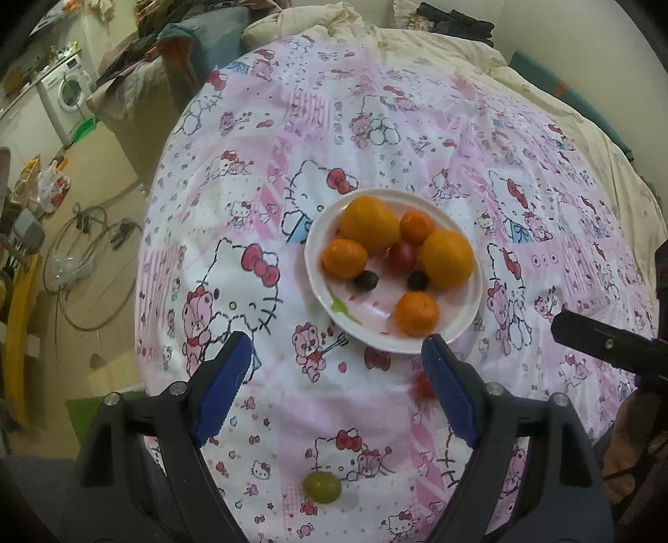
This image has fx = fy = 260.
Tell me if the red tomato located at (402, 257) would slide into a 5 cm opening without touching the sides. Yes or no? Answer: Yes
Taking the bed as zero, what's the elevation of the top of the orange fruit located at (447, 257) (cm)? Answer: It reaches 4.5 cm.
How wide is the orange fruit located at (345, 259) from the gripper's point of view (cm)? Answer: About 4.2 cm across.
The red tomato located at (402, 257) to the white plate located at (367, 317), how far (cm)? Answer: Close to 7.3 cm.
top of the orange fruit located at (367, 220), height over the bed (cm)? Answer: Its top is 3.6 cm up.
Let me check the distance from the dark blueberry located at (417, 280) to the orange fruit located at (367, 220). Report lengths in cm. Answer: About 8.3 cm apart.
